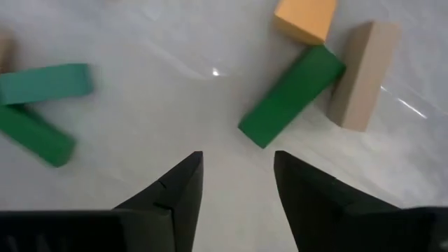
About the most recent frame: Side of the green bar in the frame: left.
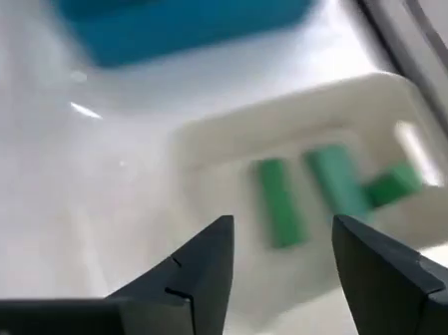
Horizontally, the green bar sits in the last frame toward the right.
